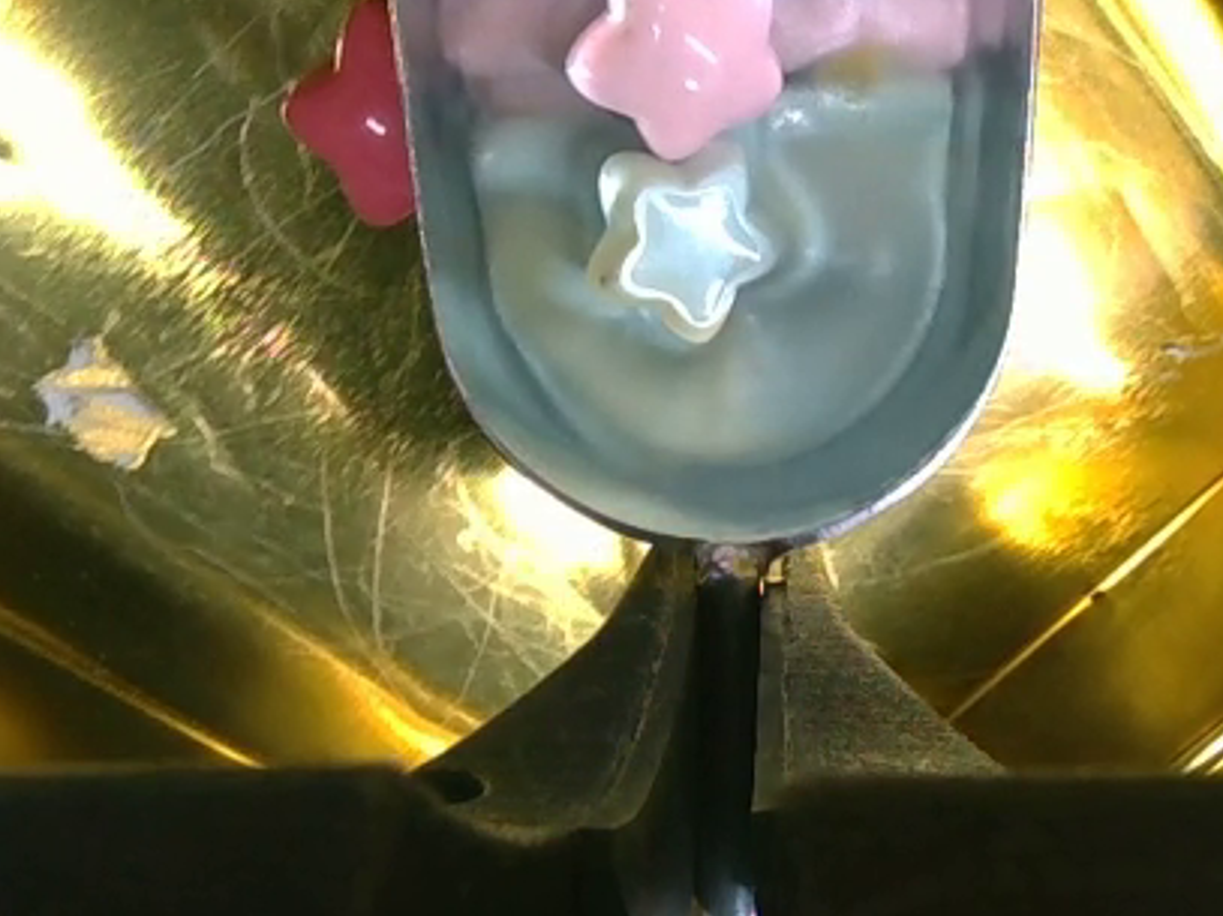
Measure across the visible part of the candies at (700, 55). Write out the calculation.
Real size ≈ 1.9 cm
Endpoints: (573, 45), (779, 62)
Apparent size = √((779 - 573)² + (62 - 45)²) = 207 px
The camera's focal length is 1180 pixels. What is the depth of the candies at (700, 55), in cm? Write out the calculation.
Distance = focal length × real size / apparent size = 1180 × 1.9 / 207 = 10.8 cm
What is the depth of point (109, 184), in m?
0.132
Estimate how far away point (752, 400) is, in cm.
12.2
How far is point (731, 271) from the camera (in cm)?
11.8
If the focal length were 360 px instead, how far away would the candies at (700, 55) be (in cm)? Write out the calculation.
Distance = focal length × real size / apparent size = 360 × 1.9 / 207 = 3.3 cm
